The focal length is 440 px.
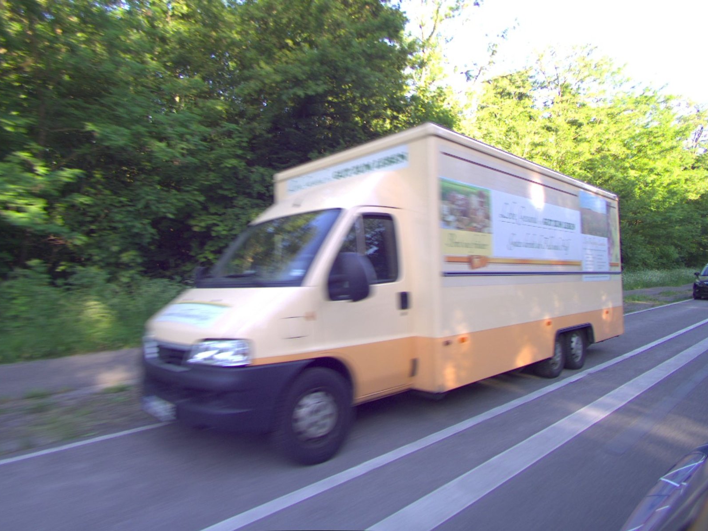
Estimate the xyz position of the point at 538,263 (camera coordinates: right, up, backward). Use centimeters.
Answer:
(224, 3, -555)

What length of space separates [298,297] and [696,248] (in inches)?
2041

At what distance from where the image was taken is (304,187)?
5.08m

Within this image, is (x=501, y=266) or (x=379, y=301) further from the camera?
(x=501, y=266)

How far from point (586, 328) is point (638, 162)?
40.7 metres

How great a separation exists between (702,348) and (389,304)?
7.20m

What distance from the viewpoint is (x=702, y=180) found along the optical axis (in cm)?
4466

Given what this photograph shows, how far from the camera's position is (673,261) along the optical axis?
130 feet

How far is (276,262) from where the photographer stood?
4.20 m

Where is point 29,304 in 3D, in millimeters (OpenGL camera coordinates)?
(-5658, -651, -7269)

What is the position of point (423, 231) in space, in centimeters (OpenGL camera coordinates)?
(65, 31, -421)

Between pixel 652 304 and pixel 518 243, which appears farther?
pixel 652 304

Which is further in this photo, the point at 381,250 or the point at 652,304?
the point at 652,304

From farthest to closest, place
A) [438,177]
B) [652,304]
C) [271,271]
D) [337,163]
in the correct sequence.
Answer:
[652,304] → [337,163] → [438,177] → [271,271]

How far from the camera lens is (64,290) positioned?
8.97 meters

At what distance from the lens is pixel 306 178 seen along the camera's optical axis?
5.36 meters

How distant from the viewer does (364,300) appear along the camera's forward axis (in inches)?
148

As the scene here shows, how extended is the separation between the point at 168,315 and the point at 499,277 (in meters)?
3.39

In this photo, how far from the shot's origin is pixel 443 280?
4.10 meters

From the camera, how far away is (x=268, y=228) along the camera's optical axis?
17.2 ft

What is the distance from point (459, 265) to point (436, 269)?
33 centimetres

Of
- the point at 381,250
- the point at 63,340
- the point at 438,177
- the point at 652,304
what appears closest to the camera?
the point at 438,177

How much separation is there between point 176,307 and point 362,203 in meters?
1.87
